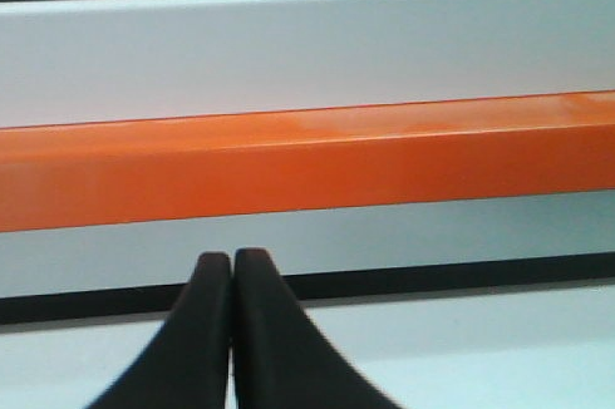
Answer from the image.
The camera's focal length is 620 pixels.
Report the distance the orange bar lies ahead of the fingertips along the gripper's heading.
A) 1.7cm B) 0.9cm C) 3.0cm D) 5.3cm
D)
Based on this wrist cam shot, is the orange bar left of where the TCP is now?
A) No B) Yes
B)
